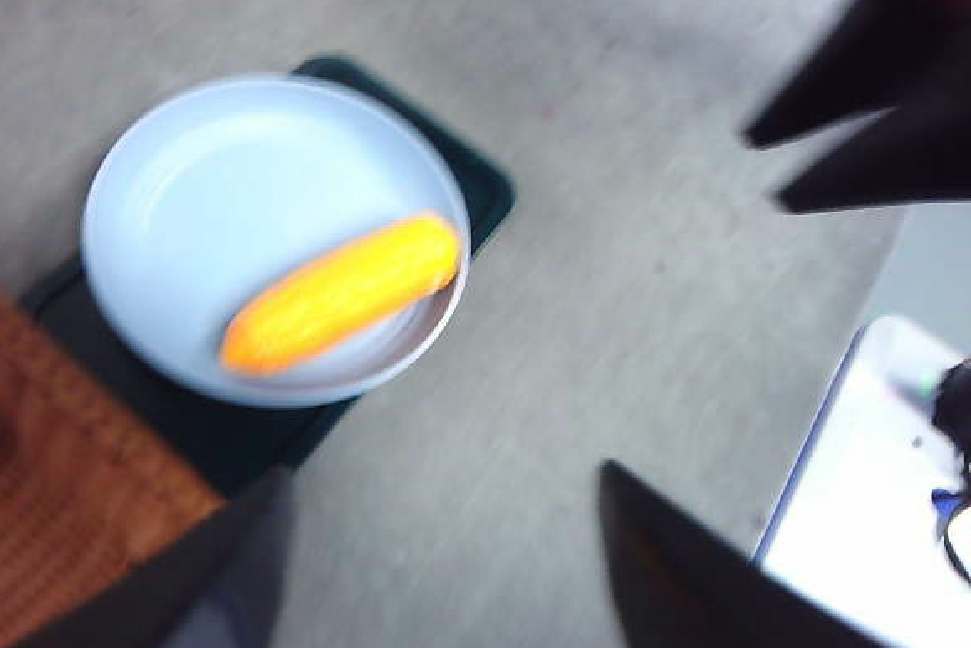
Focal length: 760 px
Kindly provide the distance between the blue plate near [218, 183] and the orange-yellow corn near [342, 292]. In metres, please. 0.116 m
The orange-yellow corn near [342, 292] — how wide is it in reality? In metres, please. 0.049 m
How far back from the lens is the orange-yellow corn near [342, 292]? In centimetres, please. 40.0 cm
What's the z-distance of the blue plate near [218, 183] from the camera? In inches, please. 17.8 in
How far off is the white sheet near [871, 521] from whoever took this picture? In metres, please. 0.449 m
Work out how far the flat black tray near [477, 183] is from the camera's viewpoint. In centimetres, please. 49.1 cm
